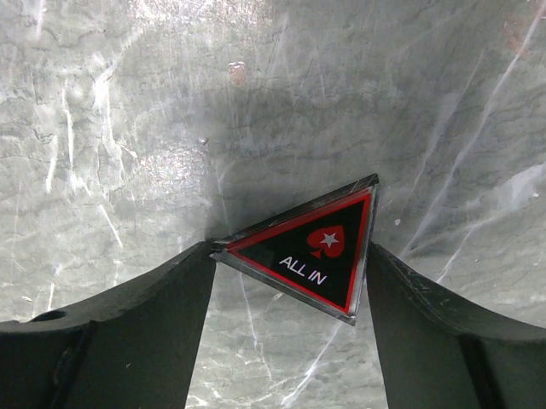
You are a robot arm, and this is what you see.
Input: Let me know whether the spot at pixel column 371, row 178 is farther from the camera than 7 centimetres. Answer in JSON.
Output: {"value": true}
Input: camera distance: the spot at pixel column 333, row 313 less than the spot at pixel column 442, row 153? Answer in JSON.
Output: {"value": false}
Input: how far away is the red triangle seen at column 306, row 251 from the camera in this shot
(in centimeters) Round it. Answer in JSON.
Output: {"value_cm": 14}
Input: What depth does the camera see the spot at pixel column 179, row 330 at, in centimeters? Round it. Answer in JSON.
Output: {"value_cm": 11}
Input: Which is farther away in this picture, the spot at pixel column 20, row 267 or the spot at pixel column 380, row 281? Answer in JSON.
Output: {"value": "spot at pixel column 20, row 267"}
Input: Could you estimate how far the spot at pixel column 165, row 298 is from the camera, in centimeters? Round it. Answer in JSON.
Output: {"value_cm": 10}
